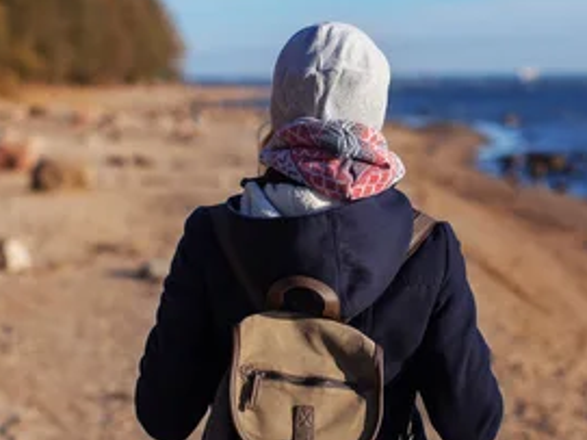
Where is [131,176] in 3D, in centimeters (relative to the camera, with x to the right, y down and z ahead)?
(-261, -70, 1807)

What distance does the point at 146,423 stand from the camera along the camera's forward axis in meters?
2.28

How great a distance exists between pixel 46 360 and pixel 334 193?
619 centimetres

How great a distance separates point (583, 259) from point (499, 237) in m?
1.33

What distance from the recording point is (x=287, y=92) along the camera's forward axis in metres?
2.09

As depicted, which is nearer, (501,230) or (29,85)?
(501,230)

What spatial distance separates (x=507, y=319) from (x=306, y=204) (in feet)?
28.9

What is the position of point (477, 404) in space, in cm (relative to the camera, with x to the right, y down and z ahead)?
(36, 36, 215)

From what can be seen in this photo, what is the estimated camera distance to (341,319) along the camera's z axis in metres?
2.03

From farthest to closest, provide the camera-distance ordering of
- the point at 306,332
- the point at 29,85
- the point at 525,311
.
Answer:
the point at 29,85 → the point at 525,311 → the point at 306,332

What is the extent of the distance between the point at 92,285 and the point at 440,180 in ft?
54.1

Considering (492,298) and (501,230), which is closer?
(492,298)

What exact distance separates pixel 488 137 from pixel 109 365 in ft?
131

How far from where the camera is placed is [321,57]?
2.05 m

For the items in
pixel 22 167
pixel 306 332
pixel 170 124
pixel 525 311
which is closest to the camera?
pixel 306 332

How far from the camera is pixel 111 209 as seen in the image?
1438 cm

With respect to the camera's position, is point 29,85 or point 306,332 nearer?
point 306,332

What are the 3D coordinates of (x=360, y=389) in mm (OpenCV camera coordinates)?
(123, 308, 2026)

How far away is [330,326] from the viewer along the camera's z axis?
2.00m

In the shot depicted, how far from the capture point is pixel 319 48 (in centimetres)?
206

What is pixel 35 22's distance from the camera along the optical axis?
50.5 m

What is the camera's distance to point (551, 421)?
7278mm

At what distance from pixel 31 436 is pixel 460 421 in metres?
4.70
